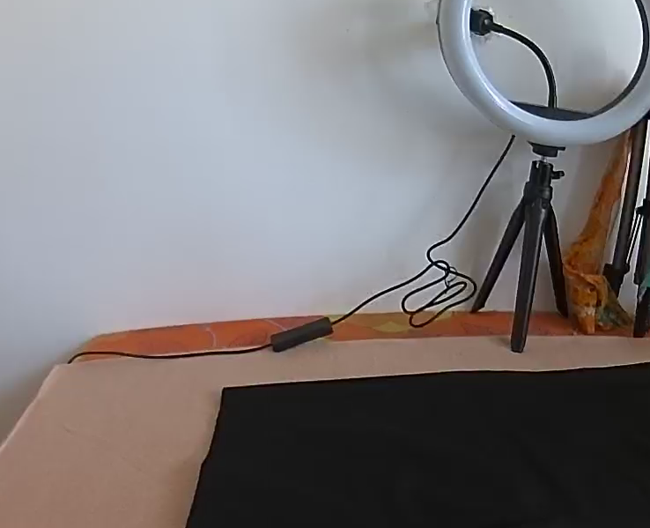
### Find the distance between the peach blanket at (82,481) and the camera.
38.8 centimeters

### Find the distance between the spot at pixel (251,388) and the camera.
49.4 centimeters

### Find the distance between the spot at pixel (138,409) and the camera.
48.7 centimeters

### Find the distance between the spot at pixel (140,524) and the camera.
33.8 centimeters

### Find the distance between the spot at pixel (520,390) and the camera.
45.0 centimeters

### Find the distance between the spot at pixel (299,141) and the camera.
60.6 centimeters

